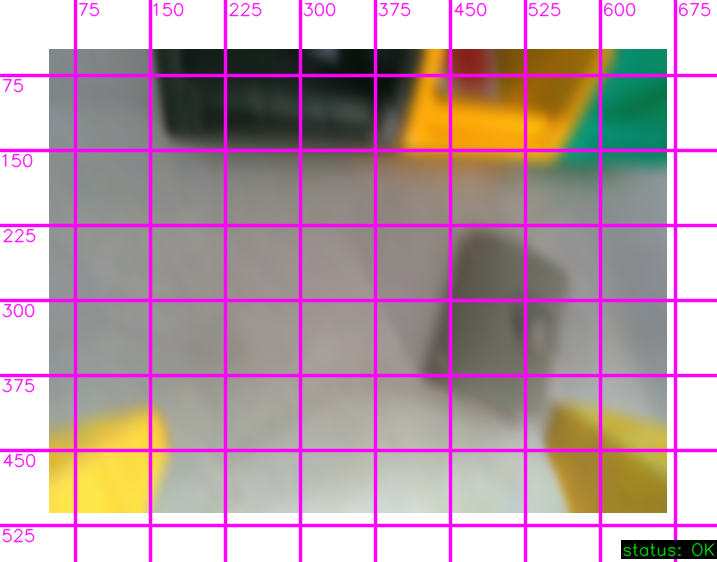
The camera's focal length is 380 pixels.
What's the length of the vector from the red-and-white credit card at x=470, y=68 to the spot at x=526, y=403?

From the red-and-white credit card at x=470, y=68 to the spot at x=526, y=403 it is 23.5 centimetres.

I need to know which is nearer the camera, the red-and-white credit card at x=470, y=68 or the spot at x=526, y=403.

The nearer to the camera, of the red-and-white credit card at x=470, y=68 and the spot at x=526, y=403, is the spot at x=526, y=403.

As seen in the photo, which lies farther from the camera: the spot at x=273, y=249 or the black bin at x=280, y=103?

Of the two, the spot at x=273, y=249 and the black bin at x=280, y=103, the farther is the spot at x=273, y=249.

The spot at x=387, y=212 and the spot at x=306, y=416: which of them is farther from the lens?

In this photo, of the spot at x=387, y=212 and the spot at x=306, y=416, the more distant one is the spot at x=387, y=212.

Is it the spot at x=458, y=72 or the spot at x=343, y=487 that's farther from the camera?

Between the spot at x=343, y=487 and the spot at x=458, y=72, the one that lies farther from the camera is the spot at x=458, y=72.

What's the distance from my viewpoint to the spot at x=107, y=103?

The distance from the camera to the spot at x=107, y=103 is 19.5 centimetres.

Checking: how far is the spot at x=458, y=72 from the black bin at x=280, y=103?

distance from the spot at x=458, y=72 to the black bin at x=280, y=103 is roughly 15.2 centimetres

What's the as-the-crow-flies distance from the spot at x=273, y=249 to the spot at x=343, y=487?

A string stretched from the spot at x=273, y=249 to the spot at x=343, y=487 would measure 13.7 centimetres.

